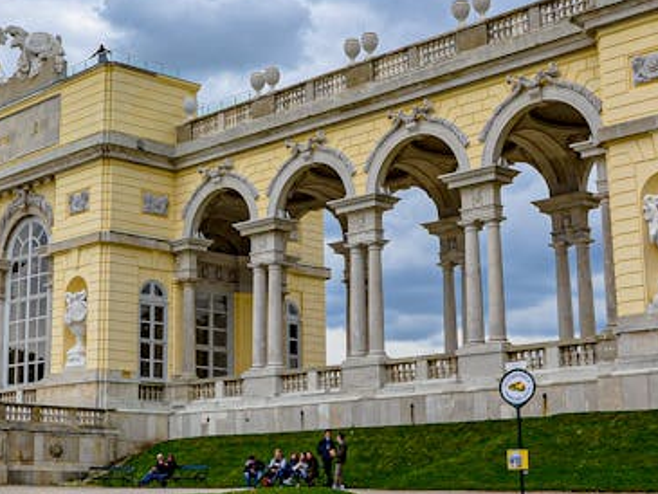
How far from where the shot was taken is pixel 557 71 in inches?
1158

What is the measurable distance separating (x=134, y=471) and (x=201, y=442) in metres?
2.29

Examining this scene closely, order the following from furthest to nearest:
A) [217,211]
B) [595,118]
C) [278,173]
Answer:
[217,211] → [278,173] → [595,118]

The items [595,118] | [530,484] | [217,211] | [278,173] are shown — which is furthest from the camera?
[217,211]

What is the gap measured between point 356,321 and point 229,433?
199 inches

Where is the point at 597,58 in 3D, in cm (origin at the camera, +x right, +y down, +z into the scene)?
(608, -430, 2877)

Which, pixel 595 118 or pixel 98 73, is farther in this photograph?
pixel 98 73

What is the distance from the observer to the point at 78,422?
34.6 metres

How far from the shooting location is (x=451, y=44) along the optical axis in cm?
3195

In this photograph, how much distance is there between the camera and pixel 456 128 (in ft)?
103

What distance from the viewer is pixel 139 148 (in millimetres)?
37957

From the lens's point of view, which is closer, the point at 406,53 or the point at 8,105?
the point at 406,53

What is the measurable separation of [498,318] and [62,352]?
571 inches

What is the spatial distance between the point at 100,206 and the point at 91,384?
537cm

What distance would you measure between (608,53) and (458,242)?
11.1 meters

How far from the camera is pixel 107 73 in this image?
3807cm

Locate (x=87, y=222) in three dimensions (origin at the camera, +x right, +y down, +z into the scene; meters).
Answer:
(-7.39, -0.73, 37.53)

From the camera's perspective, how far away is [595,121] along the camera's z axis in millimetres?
28426

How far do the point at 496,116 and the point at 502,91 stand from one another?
25.1 inches

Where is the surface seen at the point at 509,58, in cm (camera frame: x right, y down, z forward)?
(431, -453, 3019)

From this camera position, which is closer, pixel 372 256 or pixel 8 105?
pixel 372 256

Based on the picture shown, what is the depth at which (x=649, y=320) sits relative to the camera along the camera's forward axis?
26.2 m

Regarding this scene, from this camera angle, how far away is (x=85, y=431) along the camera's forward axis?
3425 cm
